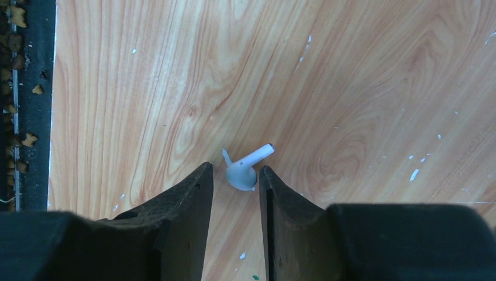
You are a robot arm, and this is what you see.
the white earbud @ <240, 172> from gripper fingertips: 4 millimetres
